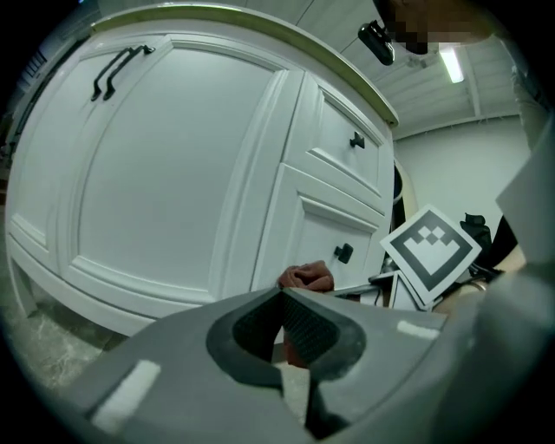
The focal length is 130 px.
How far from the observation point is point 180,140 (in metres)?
0.112

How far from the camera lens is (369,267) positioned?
10.24 inches

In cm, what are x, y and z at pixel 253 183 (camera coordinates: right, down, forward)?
(-2.8, -4.5, 14.6)

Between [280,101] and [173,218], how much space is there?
0.694 ft

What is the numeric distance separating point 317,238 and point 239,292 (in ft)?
0.430

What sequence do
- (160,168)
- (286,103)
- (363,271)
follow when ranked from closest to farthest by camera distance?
(160,168)
(286,103)
(363,271)

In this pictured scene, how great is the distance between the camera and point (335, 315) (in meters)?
0.061

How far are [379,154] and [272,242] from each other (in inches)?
13.60

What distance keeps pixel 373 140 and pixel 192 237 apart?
414mm

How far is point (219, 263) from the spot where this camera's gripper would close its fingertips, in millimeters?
78

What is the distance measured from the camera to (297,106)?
0.163 metres

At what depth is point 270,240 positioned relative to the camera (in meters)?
0.156

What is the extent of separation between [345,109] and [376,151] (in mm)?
133

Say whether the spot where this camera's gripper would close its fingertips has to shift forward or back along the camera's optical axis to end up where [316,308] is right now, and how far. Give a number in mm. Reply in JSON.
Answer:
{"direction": "back", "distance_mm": 39}

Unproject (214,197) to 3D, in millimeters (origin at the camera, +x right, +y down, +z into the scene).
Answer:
(-69, -27, 132)

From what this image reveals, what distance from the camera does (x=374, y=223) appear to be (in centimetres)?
24.7

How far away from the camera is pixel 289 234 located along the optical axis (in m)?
0.165

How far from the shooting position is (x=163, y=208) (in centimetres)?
11.0

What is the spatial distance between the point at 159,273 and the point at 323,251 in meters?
0.221

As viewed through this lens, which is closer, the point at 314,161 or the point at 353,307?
the point at 353,307

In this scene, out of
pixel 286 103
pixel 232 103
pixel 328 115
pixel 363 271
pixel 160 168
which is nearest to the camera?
pixel 160 168

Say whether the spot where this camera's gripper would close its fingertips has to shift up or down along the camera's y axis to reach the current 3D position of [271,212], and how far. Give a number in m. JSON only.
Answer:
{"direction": "up", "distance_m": 0.066}

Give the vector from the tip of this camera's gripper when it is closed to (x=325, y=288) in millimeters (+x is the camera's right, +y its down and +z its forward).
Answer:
(47, 23, 27)

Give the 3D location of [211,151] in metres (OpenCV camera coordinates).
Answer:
(-0.076, -0.080, 0.127)

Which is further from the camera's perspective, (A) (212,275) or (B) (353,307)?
(A) (212,275)

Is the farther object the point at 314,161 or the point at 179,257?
the point at 314,161

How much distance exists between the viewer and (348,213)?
20.7 cm
